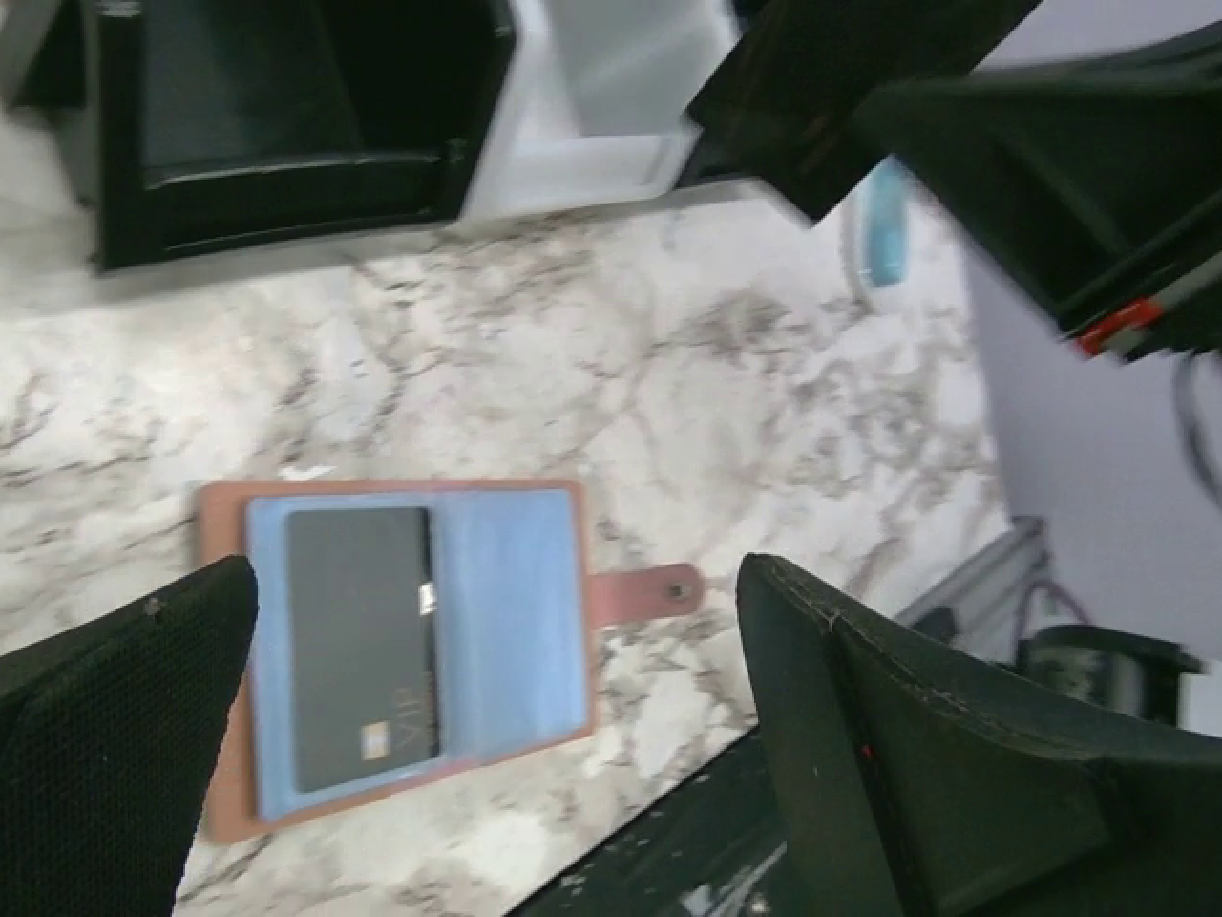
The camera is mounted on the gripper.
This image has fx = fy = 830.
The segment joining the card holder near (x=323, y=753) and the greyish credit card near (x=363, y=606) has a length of 4.6 cm.
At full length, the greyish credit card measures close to 8.4 cm.
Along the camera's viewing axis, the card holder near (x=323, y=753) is 25.4 cm out.
